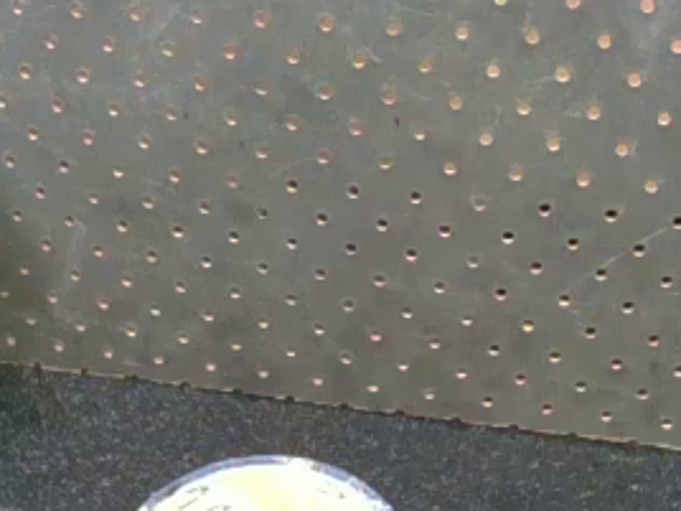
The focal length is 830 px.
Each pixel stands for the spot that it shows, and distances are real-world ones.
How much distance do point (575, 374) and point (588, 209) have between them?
7.3cm

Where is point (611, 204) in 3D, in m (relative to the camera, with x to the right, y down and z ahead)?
(0.104, -0.019, 0.320)

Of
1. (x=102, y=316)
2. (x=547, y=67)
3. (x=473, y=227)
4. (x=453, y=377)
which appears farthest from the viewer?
(x=102, y=316)

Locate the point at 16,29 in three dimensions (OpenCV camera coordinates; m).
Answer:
(-0.135, -0.093, 0.358)

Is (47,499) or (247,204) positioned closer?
(47,499)

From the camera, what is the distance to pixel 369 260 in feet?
1.164

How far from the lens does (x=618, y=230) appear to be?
32.2 centimetres

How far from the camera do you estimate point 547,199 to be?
1.069 ft

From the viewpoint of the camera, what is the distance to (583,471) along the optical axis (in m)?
0.331

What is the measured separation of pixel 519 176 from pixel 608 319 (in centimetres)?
7.0

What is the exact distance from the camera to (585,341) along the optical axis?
341mm

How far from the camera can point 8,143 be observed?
0.381m

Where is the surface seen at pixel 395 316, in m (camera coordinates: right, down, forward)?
(0.024, 0.027, 0.361)

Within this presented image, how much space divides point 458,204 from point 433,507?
0.120 metres

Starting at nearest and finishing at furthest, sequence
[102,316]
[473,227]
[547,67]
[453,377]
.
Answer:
[547,67] < [473,227] < [453,377] < [102,316]

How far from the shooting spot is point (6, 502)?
32.3cm

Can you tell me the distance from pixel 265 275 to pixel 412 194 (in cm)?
7.8

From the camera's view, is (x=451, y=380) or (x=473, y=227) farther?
(x=451, y=380)

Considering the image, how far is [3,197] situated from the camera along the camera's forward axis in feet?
1.292

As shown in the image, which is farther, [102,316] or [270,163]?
[102,316]

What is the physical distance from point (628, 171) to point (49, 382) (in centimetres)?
28.0

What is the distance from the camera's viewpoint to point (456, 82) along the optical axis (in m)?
0.318

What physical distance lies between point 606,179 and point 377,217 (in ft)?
0.300
